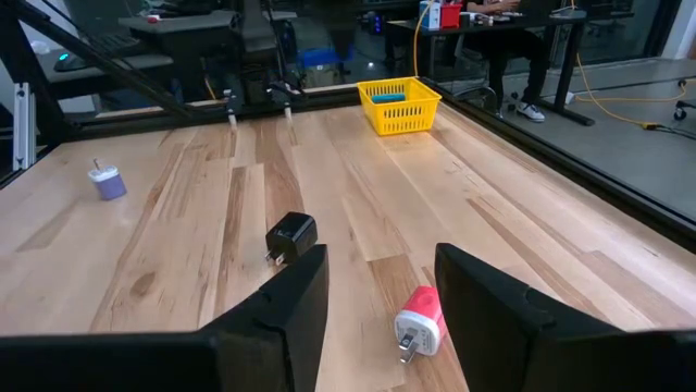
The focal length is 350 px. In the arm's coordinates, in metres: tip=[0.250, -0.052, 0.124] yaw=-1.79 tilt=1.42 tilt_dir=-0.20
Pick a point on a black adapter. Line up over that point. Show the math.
Black adapter: at (290, 237)
Spot straight below the gripper: below the image
Error right in the image ~ -0.074 m
Error up in the image ~ 0.166 m
Image right, in the arm's axes = (cos(yaw), sin(yaw)) = (cos(-1.79), sin(-1.79)) = (-0.217, -0.976)
Image up, in the arm's axes = (-sin(yaw), cos(yaw)) = (0.976, -0.217)
Move = error right * image right + error up * image up = -0.074 * (-0.217, -0.976) + 0.166 * (0.976, -0.217) = (0.178, 0.036) m
Target = tip + move = (0.250, -0.052) + (0.178, 0.036) = (0.428, -0.016) m
Distance to move = sqrt(0.178**2 + 0.036**2) = 0.182 m
Lined up before moving (within 0.02 m)? 0.182 >= 0.02, so no
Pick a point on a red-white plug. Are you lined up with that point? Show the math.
Red-white plug: at (419, 321)
Spot straight below the gripper: below the image
Error right in the image ~ 0.023 m
Error up in the image ~ 0.069 m
Image right, in the arm's axes = (cos(yaw), sin(yaw)) = (cos(-1.79), sin(-1.79)) = (-0.217, -0.976)
Image up, in the arm's axes = (-sin(yaw), cos(yaw)) = (0.976, -0.217)
Move = error right * image right + error up * image up = 0.023 * (-0.217, -0.976) + 0.069 * (0.976, -0.217) = (0.062, -0.037) m
Target = tip + move = (0.250, -0.052) + (0.062, -0.037) = (0.312, -0.089) m
Distance to move = sqrt(0.062**2 + (-0.037)**2) = 0.072 m
Lined up (within 0.02 m)? 0.072 >= 0.02, so no
